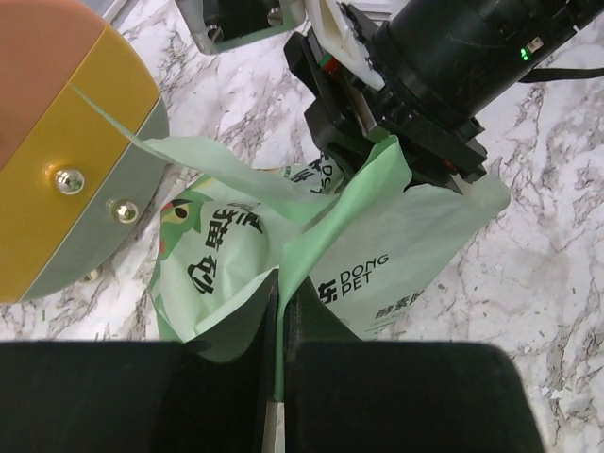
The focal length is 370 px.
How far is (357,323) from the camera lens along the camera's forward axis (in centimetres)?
20.7

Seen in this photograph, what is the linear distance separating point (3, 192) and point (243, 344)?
260 millimetres

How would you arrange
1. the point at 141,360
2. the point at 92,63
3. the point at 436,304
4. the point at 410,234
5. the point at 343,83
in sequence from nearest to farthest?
1. the point at 141,360
2. the point at 343,83
3. the point at 410,234
4. the point at 92,63
5. the point at 436,304

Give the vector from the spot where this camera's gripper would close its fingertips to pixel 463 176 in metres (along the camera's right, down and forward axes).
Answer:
(0.085, -0.046, 0.031)

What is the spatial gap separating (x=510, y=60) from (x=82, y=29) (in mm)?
261

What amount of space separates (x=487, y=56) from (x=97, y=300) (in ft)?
1.356

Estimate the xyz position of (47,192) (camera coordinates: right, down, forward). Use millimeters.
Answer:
(-194, -29, 275)

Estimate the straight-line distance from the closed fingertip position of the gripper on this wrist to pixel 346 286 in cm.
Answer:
4.6

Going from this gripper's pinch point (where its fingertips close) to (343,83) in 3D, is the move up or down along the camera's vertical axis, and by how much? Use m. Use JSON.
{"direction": "up", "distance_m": 0.077}

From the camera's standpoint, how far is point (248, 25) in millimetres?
122

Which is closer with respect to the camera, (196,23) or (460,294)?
(196,23)

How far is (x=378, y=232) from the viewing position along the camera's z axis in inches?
7.02

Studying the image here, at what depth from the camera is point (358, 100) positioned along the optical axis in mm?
139

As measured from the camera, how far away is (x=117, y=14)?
1.597ft

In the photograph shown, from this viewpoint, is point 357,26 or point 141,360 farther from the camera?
point 357,26

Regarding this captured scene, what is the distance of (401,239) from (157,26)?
1.517 feet

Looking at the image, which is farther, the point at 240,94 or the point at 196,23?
the point at 240,94

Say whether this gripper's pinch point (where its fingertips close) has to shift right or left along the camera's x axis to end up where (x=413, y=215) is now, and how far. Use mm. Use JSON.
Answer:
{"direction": "right", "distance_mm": 60}

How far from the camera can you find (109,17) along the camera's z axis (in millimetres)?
487

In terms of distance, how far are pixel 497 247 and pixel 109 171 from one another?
37.5 centimetres

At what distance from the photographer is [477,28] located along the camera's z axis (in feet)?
0.437

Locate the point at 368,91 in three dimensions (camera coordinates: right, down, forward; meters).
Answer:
(0.023, -0.052, 0.137)

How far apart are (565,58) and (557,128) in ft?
0.291

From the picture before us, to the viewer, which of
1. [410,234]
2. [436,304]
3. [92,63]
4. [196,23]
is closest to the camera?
[196,23]

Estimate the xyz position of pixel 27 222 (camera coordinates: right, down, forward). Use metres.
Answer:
(-0.206, -0.007, 0.272)

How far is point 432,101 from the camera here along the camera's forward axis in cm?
15.0

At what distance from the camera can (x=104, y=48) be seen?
0.265 metres
